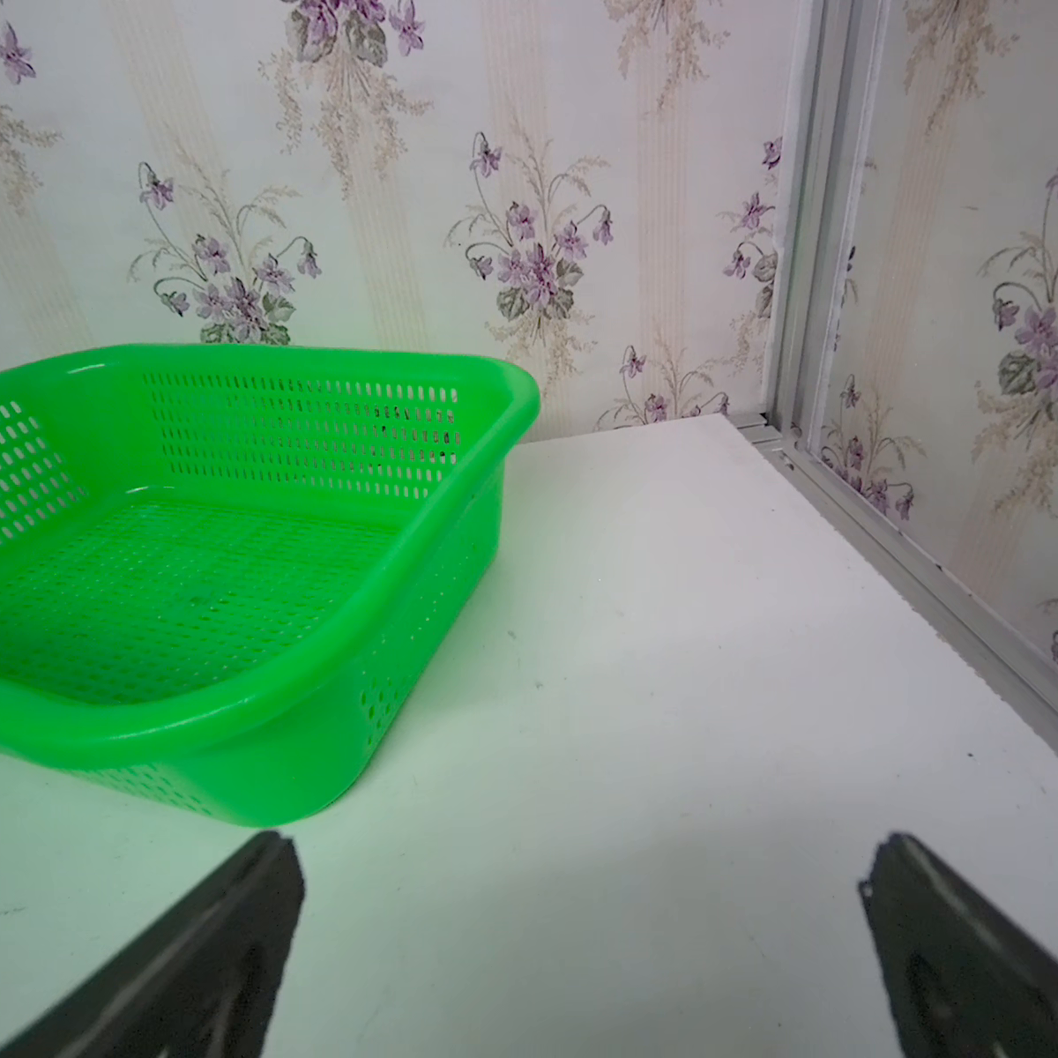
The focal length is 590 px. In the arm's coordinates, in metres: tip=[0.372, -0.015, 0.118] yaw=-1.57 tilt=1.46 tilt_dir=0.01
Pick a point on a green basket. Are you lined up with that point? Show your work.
Green basket: pixel (158, 726)
Spot straight below the gripper: below the picture
Gap right in the picture ≈ -0.107 m
Gap up in the picture ≈ 0.047 m
Picture right, in the arm's axes = (cos(yaw), sin(yaw)) = (cos(-1.57), sin(-1.57)) = (0.001, -1.000)
Picture up, in the arm's axes = (-sin(yaw), cos(yaw)) = (1.000, 0.001)
Move = gap right × picture right + gap up × picture up = -0.107 × (0.001, -1.000) + 0.047 × (1.000, 0.001) = (0.047, 0.107) m
New position = tip + move = (0.372, -0.015) + (0.047, 0.107) = (0.419, 0.092) m
Length of the move = √(0.047² + 0.107²) = 0.117 m
Lined up (within 0.02 m)? 0.117 ≥ 0.02, so no
